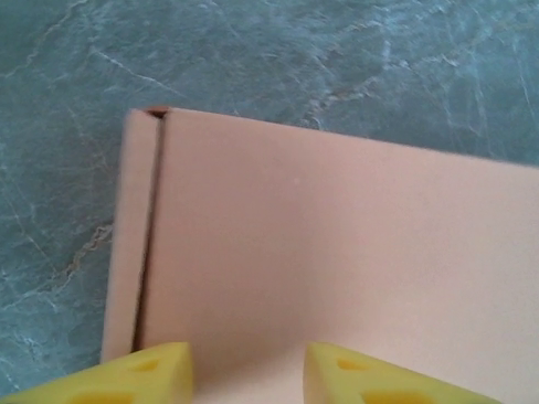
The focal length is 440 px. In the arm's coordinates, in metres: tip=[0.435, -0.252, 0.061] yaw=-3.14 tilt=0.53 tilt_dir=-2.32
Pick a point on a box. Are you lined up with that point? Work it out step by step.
Box: pixel (268, 238)
Going straight down, the gripper lands at: (221, 335)
Offset right in the image ≈ 0.015 m
Offset up in the image ≈ 0.023 m
Image right, in the arm's axes = (cos(yaw), sin(yaw)) = (cos(-3.14), sin(-3.14)) = (-1.000, -0.002)
Image up, in the arm's axes = (-sin(yaw), cos(yaw)) = (0.002, -1.000)
Move = offset right × image right + offset up × image up = 0.015 × (-1.000, -0.002) + 0.023 × (0.002, -1.000) = (-0.015, -0.023) m
New position = tip + move = (0.435, -0.252) + (-0.015, -0.023) = (0.420, -0.275) m
Length of the move = √((-0.015)² + (-0.023)²) = 0.027 m
Lined up (within 0.02 m)? 0.027 ≥ 0.02, so no
